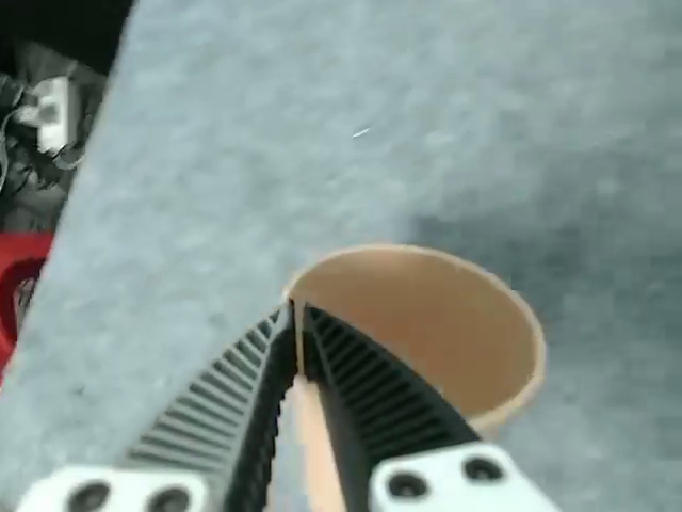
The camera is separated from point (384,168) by 20.8 cm.
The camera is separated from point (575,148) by 18.5 cm.
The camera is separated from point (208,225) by 23.4 cm.
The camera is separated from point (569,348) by 18.4 cm.
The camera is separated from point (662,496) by 17.2 cm.
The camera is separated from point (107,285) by 25.1 cm.
